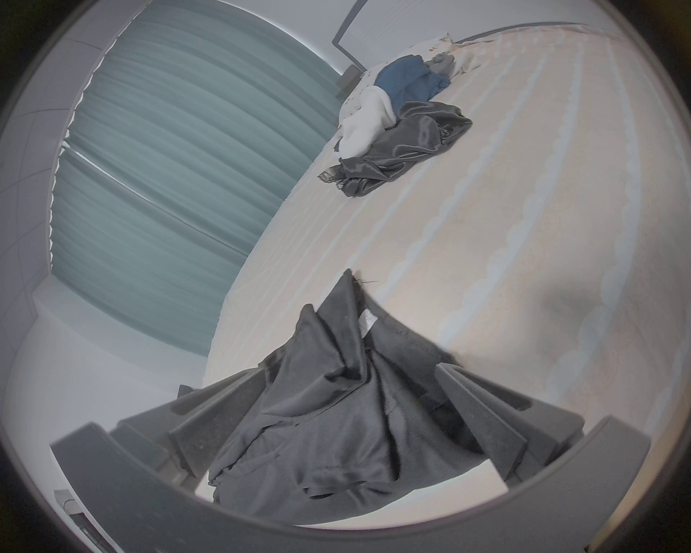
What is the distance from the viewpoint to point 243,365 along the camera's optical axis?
0.402m

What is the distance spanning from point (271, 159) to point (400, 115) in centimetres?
137.7

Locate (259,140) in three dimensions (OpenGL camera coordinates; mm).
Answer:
(-649, 1028, -1143)

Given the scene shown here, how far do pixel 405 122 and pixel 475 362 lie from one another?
310mm

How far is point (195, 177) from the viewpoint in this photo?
109.9 centimetres

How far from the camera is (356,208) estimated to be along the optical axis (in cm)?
31.1

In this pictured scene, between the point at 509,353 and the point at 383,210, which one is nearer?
the point at 509,353

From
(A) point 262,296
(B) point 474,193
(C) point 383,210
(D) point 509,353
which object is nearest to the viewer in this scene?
(D) point 509,353

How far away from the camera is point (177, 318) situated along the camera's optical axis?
1.615m

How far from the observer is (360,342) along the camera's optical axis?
0.159 meters

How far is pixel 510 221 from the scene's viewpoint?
0.370 feet

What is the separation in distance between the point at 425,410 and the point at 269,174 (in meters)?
1.632

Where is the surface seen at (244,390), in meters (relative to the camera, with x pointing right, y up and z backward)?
(-0.045, -0.050, -0.069)

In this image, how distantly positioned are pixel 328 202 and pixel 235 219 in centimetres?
132.3

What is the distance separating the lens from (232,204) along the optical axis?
51.90 inches

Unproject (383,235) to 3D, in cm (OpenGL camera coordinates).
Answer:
(4.7, 5.0, -22.5)

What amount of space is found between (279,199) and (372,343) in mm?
1549

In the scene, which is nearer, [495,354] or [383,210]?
[495,354]

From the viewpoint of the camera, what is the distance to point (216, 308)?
1742 mm

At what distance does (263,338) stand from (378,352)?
29.9 cm

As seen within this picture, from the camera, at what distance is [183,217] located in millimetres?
1207

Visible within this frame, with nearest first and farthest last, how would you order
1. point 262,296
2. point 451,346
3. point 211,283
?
point 451,346, point 262,296, point 211,283

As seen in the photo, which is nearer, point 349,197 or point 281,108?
point 349,197
